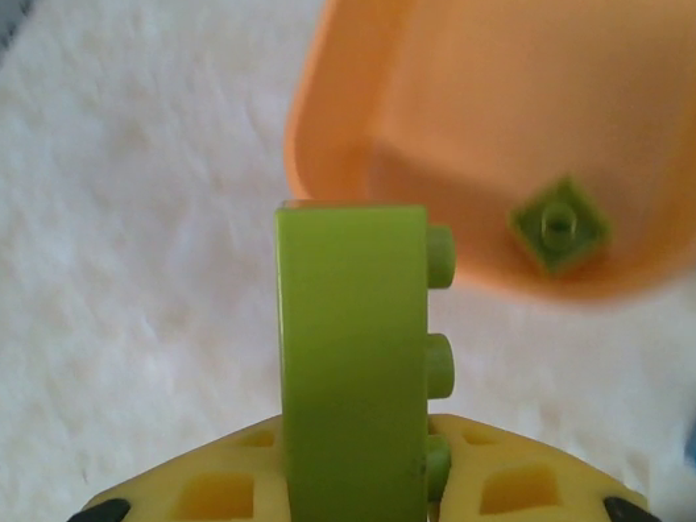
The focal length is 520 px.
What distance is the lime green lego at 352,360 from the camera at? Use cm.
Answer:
6.7 cm
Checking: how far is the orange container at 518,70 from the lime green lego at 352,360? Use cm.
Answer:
22.6 cm
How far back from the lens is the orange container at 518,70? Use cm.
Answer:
24.8 cm
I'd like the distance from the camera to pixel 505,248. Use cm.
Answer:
23.7 cm
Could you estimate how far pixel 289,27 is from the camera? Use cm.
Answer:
30.6 cm
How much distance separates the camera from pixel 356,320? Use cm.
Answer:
6.6 cm
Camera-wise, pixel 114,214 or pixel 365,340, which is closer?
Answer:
Pixel 365,340
